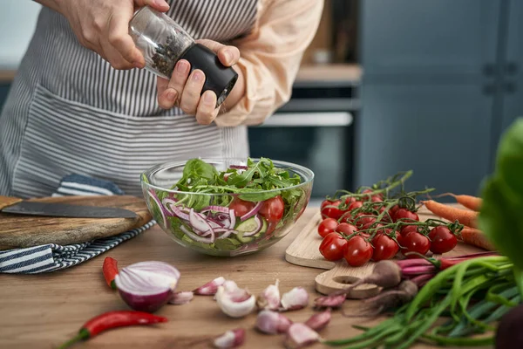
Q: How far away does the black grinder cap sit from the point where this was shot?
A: approximately 115.0 cm
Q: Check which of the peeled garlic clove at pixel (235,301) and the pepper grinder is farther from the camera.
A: the pepper grinder
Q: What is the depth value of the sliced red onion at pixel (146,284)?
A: approximately 99.9 cm
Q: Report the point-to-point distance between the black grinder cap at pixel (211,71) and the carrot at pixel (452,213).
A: approximately 40.6 cm
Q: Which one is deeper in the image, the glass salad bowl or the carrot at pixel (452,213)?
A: the carrot
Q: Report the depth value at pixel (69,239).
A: approximately 116.5 cm
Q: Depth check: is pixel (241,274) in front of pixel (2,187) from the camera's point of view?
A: yes
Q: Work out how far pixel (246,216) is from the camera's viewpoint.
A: approximately 110.0 cm
